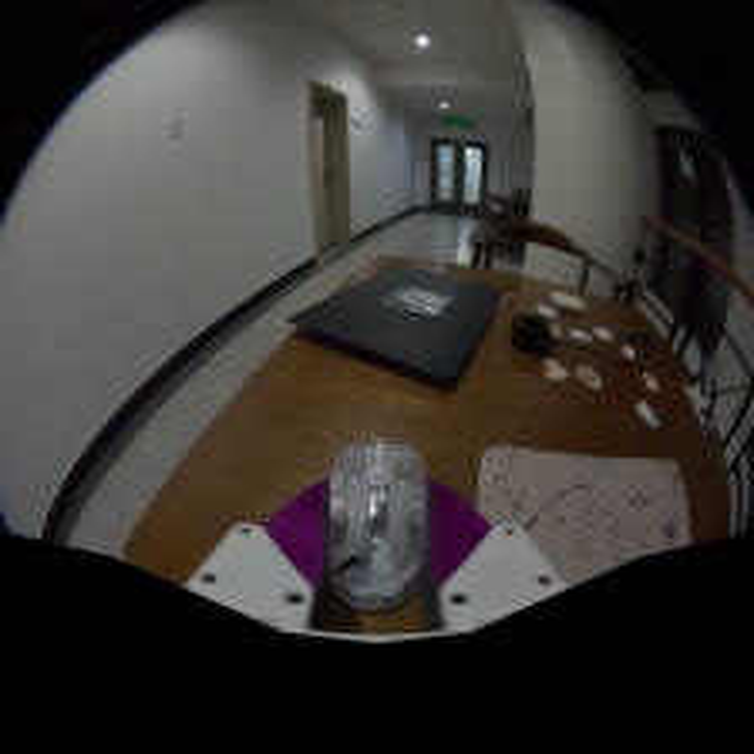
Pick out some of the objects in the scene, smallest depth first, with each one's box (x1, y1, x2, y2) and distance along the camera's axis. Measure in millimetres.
1. black power adapter: [512, 313, 552, 353], 334 mm
2. black laptop: [289, 269, 508, 384], 380 mm
3. wooden chair: [475, 219, 633, 300], 1057 mm
4. glass double door: [431, 138, 488, 215], 5089 mm

